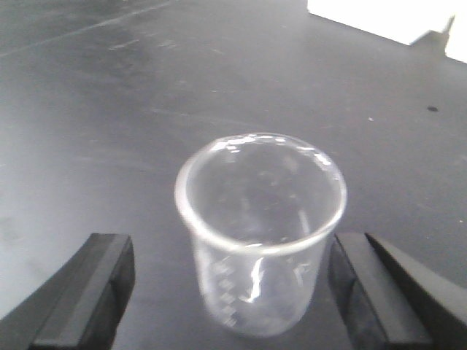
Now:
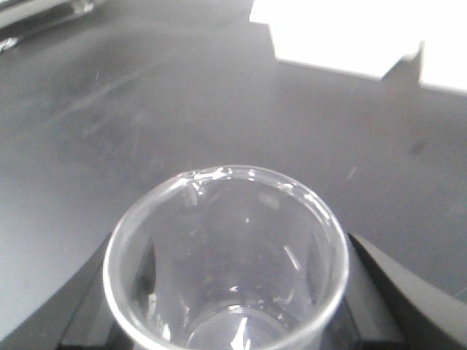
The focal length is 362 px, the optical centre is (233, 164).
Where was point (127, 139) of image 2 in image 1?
[154, 60]
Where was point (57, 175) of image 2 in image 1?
[83, 80]
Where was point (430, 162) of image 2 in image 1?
[444, 120]
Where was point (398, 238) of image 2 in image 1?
[406, 176]
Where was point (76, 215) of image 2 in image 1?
[103, 117]
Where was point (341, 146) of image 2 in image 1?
[363, 96]
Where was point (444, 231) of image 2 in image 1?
[449, 176]
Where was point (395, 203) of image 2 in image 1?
[408, 148]
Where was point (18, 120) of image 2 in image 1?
[43, 27]
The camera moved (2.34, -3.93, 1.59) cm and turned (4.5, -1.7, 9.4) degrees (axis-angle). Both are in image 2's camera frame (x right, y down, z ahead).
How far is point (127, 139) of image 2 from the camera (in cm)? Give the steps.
In image 1: (154, 60)
Lens distortion: small
With the camera's turn undone = (154, 60) rotated by (-4.5, 1.7, -9.4) degrees = (153, 104)
Shift in y = 104 - 139 = -35 px
Pixels from centre = 104 - 164 = -60 px
Depth = (focal length * move down - pixels from centre * move ahead) / shift = (362 * (-3.93) - (-60) * 1.59) / (-35) = (-1422.66 - (-95.4)) / (-35) = -1327.26 / (-35) = 37.9 cm
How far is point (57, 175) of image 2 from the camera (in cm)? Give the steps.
In image 1: (83, 80)
Lens distortion: small
With the camera's turn undone = (83, 80) rotated by (-4.5, 1.7, -9.4) degrees = (88, 134)
Shift in y = 134 - 175 = -41 px
Pixels from centre = 134 - 164 = -30 px
Depth = (focal length * move down - pixels from centre * move ahead) / shift = (362 * (-3.93) - (-30) * 1.59) / (-41) = (-1422.66 - (-47.7)) / (-41) = -1374.96 / (-41) = 33.5 cm
